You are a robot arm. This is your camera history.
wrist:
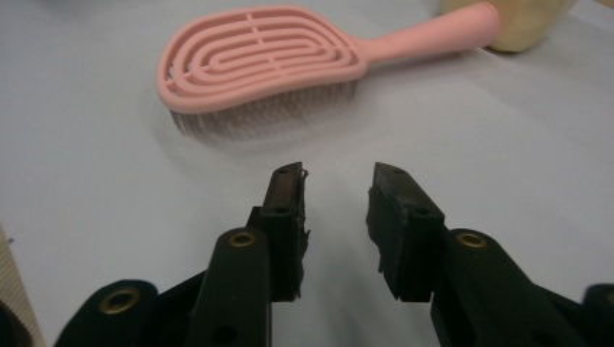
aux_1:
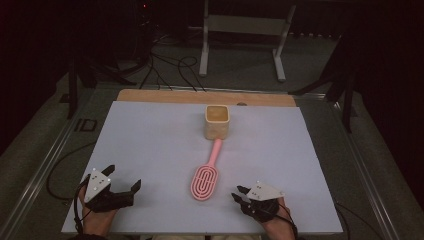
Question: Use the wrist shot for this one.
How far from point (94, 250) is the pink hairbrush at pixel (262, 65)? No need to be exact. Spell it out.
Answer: one hundred fifteen millimetres

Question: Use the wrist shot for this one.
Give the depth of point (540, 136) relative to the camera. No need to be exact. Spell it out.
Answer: one hundred ninety-six millimetres

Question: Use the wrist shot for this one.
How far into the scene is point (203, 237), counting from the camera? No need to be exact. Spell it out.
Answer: one hundred forty-one millimetres

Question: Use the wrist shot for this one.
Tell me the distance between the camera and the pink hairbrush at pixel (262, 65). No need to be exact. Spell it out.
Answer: one hundred sixty-two millimetres

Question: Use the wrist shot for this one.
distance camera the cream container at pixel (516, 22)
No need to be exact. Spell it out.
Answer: two hundred twenty-one millimetres

